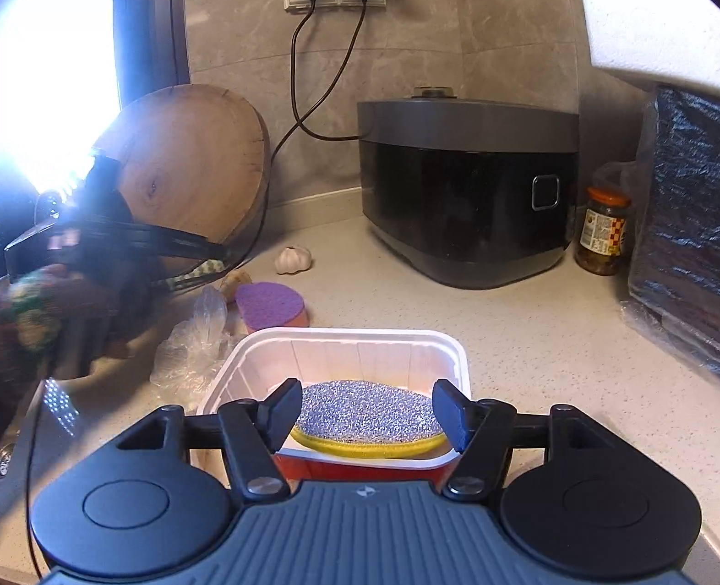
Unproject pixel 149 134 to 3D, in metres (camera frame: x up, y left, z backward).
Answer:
(0.260, 0.344, -0.436)

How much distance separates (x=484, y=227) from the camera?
34.7 centimetres

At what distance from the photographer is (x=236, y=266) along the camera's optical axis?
527mm

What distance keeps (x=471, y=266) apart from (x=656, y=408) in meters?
0.252

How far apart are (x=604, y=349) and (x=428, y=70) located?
2.014 feet

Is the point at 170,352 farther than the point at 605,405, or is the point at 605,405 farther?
the point at 170,352

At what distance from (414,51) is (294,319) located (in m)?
0.591

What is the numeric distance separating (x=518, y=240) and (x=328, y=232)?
0.353 metres

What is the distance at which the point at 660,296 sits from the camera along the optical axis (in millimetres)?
252

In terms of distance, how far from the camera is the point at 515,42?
1.465ft

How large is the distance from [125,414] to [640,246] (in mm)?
559

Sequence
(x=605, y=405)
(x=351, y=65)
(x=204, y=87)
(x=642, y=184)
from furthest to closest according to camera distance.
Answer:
(x=351, y=65), (x=204, y=87), (x=642, y=184), (x=605, y=405)

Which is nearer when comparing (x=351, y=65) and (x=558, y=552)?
(x=558, y=552)

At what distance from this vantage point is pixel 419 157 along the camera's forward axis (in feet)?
1.153

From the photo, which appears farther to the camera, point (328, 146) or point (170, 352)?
point (328, 146)

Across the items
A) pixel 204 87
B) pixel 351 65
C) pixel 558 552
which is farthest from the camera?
pixel 351 65

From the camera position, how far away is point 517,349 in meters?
0.296

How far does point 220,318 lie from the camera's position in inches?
13.08

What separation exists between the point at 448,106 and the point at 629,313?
302 mm

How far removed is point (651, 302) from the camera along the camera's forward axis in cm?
26.4

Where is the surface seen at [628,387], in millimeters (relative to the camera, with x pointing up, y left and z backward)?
(-82, -238, -224)

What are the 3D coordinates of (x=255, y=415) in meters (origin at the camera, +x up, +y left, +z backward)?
(-0.036, 0.031, -0.093)

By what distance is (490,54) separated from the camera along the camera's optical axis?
0.515 m
